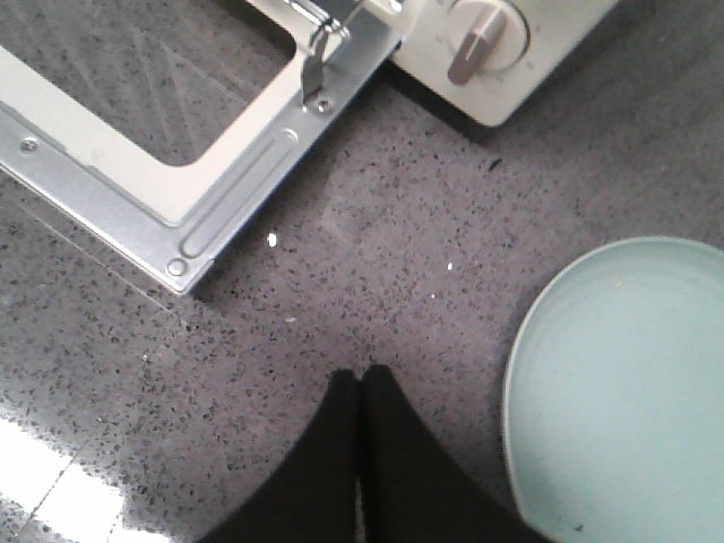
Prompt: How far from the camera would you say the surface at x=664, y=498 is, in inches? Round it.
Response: 11 in.

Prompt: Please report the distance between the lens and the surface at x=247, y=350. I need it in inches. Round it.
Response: 10 in.

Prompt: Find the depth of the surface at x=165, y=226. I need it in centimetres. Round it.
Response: 23 cm.

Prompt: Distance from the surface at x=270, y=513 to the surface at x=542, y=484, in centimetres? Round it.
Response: 22 cm.

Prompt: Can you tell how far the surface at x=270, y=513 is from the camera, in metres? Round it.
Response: 0.07 m.

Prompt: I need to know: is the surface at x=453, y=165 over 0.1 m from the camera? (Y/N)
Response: Y.

